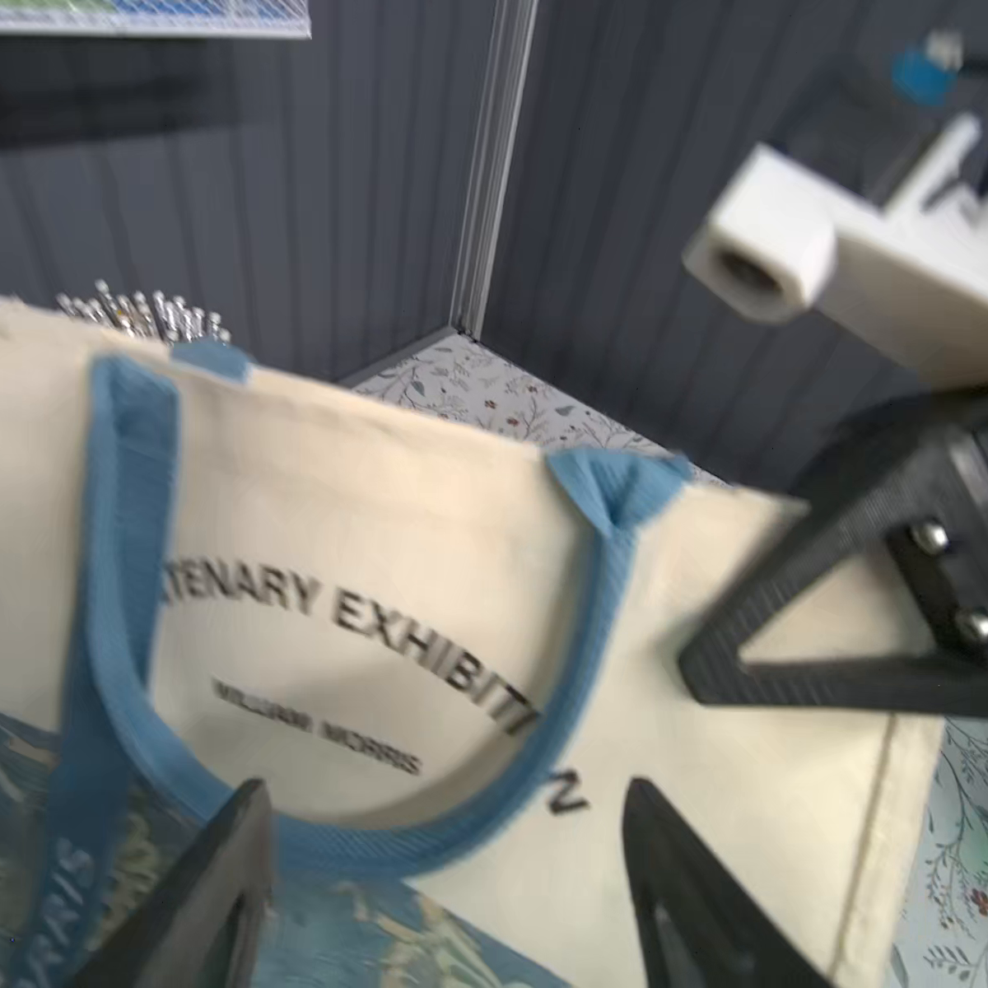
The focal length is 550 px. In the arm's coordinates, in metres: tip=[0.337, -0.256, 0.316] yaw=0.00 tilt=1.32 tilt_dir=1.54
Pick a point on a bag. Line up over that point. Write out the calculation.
Bag: pixel (271, 578)
Where the gripper would land: (400, 947)
Gap right in the image ≈ -0.047 m
Gap up in the image ≈ 0.068 m
Image right, in the arm's axes = (cos(yaw), sin(yaw)) = (cos(0.00), sin(0.00)) = (1.000, 0.000)
Image up, in the arm's axes = (-sin(yaw), cos(yaw)) = (0.000, 1.000)
Move = gap right · image right + gap up · image up = -0.047 · (1.000, 0.000) + 0.068 · (0.000, 1.000) = (-0.047, 0.068) m
Goal = tip + move = (0.337, -0.256) + (-0.047, 0.068) = (0.290, -0.188) m
Distance to move = √((-0.047)² + 0.068²) = 0.083 m
Lined up before the move (within 0.02 m)? 0.083 ≥ 0.02, so no
